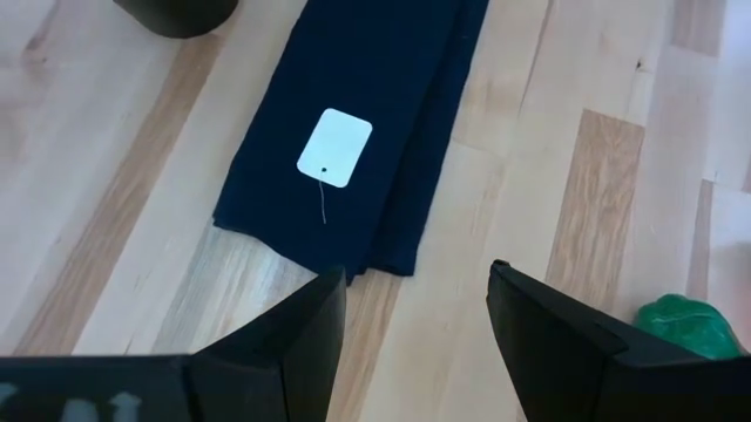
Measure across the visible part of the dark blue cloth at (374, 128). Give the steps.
True size ≈ 12.7 cm
Edge pixels: (264, 98), (445, 148)
Size in the image = √((445 - 264)² + (148 - 98)²) = 188 px
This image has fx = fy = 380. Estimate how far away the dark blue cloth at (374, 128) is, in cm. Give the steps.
Depth = focal length × true size / size in the image = 380 × 12.7 / 188 = 25.7 cm
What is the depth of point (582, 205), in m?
0.256
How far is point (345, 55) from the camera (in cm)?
26.5
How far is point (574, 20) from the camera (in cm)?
29.0
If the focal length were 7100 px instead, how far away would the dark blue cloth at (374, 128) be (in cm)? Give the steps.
Depth = focal length × true size / size in the image = 7100 × 12.7 / 188 = 479.6 cm
